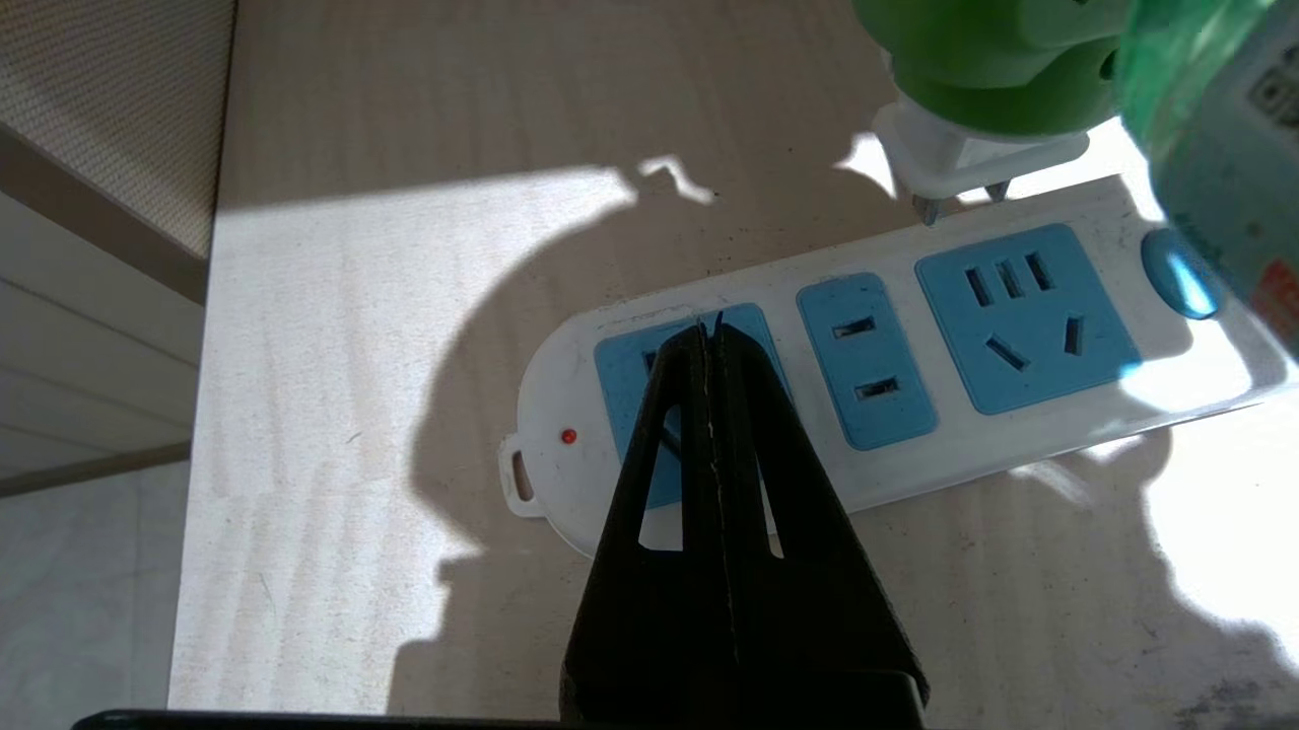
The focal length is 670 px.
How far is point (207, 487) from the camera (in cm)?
16.3
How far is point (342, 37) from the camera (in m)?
0.19
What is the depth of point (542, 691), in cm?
14.8
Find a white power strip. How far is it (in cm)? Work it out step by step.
Location: (1215, 366)
Endpoints: (853, 243), (917, 494)
Size in pixels = sqrt((917 - 853)^2 + (494 - 243)^2) = 259 px
Real size: about 5.7 cm
Depth = focal length * real size / size in pixels = 670 * 5.7 / 259 = 14.7 cm
